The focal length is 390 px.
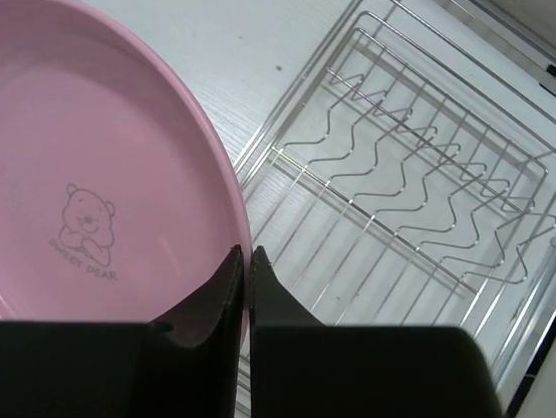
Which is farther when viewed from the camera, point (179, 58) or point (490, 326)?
point (490, 326)

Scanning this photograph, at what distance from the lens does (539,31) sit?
504 millimetres

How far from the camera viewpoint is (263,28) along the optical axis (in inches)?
17.63

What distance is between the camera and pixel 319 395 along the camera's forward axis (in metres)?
0.030

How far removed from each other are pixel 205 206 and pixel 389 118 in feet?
1.140

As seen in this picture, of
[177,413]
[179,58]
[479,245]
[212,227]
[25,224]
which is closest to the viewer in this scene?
[177,413]

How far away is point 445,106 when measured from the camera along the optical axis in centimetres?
47.0

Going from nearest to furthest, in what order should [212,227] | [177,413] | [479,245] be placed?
[177,413], [212,227], [479,245]

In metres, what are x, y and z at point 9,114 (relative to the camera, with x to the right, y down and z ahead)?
(-0.133, -0.047, 0.189)

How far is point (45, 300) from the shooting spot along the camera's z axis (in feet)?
0.688

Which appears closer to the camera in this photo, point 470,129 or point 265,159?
point 265,159

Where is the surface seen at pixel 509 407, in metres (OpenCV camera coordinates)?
(0.285, 0.244, 0.486)

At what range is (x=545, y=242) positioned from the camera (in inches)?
19.25

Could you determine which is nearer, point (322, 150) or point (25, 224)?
point (25, 224)

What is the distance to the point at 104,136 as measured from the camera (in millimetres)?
178

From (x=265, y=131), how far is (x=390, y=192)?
0.158m

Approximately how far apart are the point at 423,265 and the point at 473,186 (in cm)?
11.3

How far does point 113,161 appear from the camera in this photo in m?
0.180

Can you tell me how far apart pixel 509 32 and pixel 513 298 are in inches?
12.96

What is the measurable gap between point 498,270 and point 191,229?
0.423 m

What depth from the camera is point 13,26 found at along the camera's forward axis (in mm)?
163

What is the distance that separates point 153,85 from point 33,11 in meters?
0.057

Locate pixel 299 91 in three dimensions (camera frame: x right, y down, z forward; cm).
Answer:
(2.4, -13.3, 44.7)
